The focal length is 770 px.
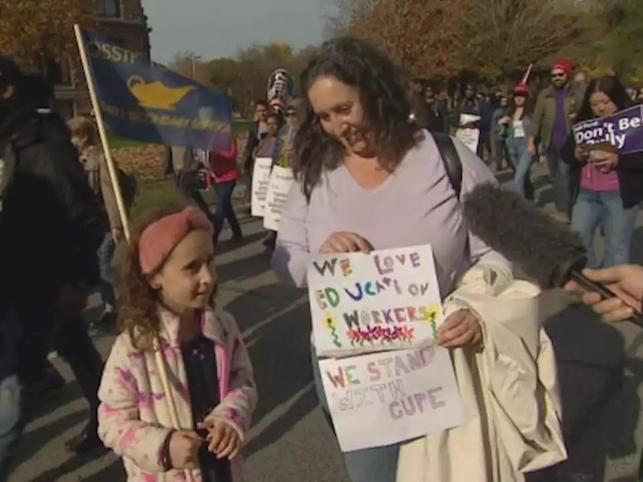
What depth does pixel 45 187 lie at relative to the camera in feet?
11.5

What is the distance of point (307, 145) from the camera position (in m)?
2.50

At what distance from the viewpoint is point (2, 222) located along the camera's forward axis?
3.44 meters

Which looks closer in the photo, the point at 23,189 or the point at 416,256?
the point at 416,256

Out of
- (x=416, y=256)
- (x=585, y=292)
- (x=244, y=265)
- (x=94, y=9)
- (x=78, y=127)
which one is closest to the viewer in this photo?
(x=585, y=292)

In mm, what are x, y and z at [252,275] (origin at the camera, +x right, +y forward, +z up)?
(-674, 7484, -335)

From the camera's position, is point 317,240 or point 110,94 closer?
point 317,240

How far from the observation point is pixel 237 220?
9.95 metres

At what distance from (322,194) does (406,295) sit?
46cm

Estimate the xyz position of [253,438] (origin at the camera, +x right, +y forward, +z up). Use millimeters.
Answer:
(-360, 4077, -1047)

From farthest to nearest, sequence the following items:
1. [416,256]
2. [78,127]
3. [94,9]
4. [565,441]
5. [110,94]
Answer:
[94,9] → [78,127] → [565,441] → [110,94] → [416,256]

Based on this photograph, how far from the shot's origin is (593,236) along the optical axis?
20.5ft

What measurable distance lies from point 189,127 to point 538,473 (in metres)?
1.94

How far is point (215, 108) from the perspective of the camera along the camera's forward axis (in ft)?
11.2

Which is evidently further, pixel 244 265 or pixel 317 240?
pixel 244 265

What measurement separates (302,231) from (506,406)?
832 millimetres

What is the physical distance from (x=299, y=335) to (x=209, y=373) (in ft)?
10.9

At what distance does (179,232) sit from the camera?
2263 millimetres

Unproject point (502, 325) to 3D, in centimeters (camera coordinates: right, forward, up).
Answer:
(50, 218, -23)

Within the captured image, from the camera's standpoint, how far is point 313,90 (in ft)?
7.63

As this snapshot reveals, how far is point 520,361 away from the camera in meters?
2.21

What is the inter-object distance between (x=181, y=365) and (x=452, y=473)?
0.86 meters

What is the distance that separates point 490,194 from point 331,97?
1.90 feet
